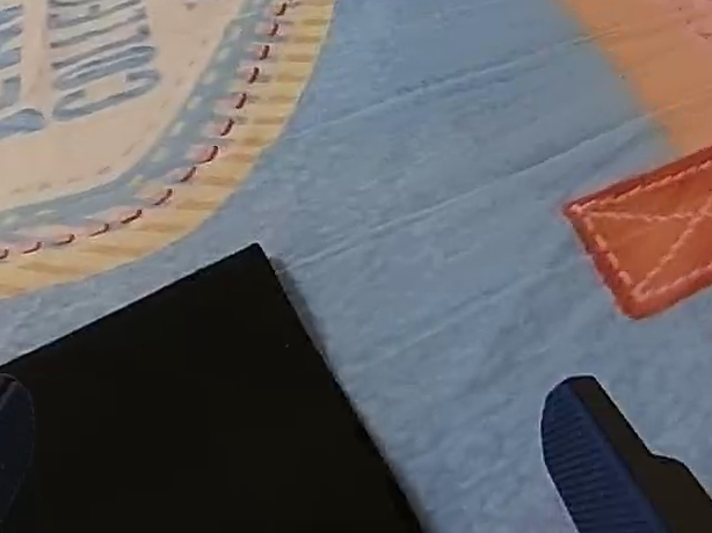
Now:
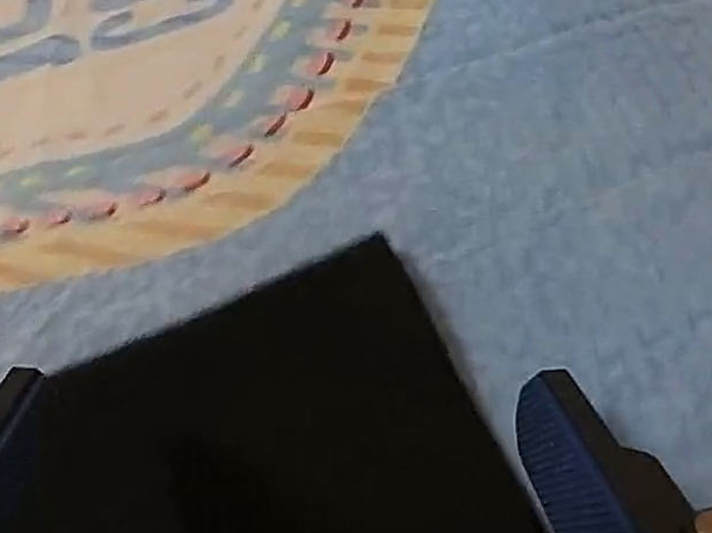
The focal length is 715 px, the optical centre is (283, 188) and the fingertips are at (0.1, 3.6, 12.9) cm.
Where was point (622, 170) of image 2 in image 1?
[441, 193]
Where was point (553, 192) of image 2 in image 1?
[389, 211]
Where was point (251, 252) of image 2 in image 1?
[169, 263]
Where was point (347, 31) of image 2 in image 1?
[244, 101]
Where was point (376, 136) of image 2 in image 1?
[262, 178]
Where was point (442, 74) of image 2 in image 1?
[313, 130]
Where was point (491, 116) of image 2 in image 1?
[346, 159]
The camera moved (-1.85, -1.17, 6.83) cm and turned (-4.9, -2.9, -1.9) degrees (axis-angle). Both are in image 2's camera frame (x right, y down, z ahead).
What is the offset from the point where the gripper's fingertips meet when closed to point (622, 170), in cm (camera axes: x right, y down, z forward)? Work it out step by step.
Match in image 1: (441, 193)
Lens distortion: too large to triangulate
Depth: about 15.8 cm
Right of the camera: about 8.1 cm
Down from the camera: about -0.4 cm
Offset = (right, down, depth) - fingertips = (8.1, -0.4, 15.8) - (0.1, 3.6, 12.9) = (8.0, -4.0, 2.9) cm
Is that point where the fingertips would close? no
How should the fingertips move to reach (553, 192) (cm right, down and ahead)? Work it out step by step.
Match in image 1: (389, 211)
Lens distortion: too large to triangulate
Depth: about 16.0 cm
Right of the camera: about 6.4 cm
Down from the camera: about 0.1 cm
Offset = (right, down, depth) - fingertips = (6.4, 0.1, 16.0) - (0.1, 3.6, 12.9) = (6.3, -3.5, 3.1) cm
Is that point where the fingertips would close? no
